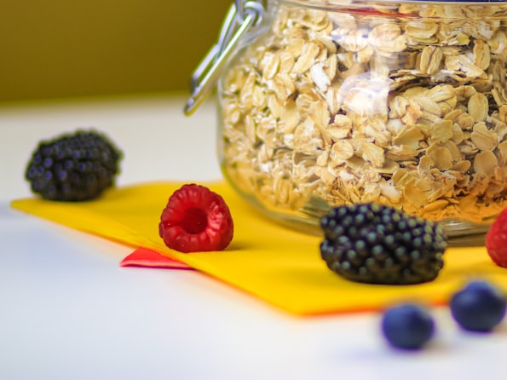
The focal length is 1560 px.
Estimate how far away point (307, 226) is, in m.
0.394
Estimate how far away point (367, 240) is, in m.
0.344
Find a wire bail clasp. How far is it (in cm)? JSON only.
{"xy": [229, 26], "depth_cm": 41.9}
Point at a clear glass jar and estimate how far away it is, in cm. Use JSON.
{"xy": [411, 82], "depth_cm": 37.3}
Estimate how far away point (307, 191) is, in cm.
38.2
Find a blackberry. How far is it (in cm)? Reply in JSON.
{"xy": [381, 244], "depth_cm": 34.4}
